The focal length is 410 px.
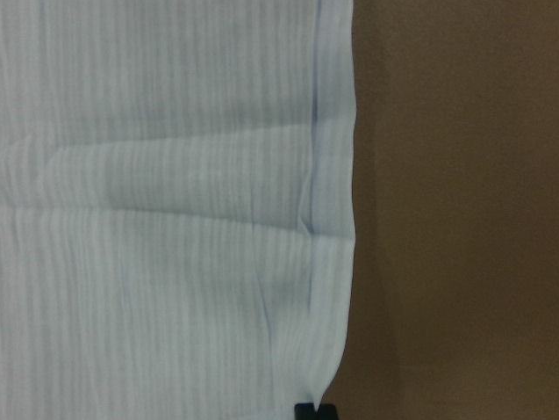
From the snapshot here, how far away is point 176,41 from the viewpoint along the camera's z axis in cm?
16.8

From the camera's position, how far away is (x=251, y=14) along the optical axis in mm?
164

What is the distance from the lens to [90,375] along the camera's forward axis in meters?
0.18

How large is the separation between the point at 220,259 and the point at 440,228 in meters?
0.09

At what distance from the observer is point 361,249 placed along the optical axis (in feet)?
0.55

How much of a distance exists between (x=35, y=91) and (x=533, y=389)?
0.798ft

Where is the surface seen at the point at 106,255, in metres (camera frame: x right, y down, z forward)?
(-0.076, 0.020, 0.178)

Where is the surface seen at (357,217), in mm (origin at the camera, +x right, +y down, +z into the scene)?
(32, 3, 166)

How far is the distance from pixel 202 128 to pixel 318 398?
0.12 metres

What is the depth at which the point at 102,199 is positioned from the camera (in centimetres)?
17.6

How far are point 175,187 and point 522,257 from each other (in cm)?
14.4

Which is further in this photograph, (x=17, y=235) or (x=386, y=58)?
(x=17, y=235)

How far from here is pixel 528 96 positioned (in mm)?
156

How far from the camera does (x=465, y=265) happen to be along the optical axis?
16.3cm

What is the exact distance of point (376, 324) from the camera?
0.17m

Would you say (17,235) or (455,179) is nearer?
(455,179)

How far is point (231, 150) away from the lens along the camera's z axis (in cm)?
16.9

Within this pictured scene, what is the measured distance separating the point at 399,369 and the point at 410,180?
0.08 m

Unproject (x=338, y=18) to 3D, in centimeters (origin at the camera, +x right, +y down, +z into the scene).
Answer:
(2.3, -7.6, 16.0)

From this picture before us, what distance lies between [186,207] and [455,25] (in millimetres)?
130
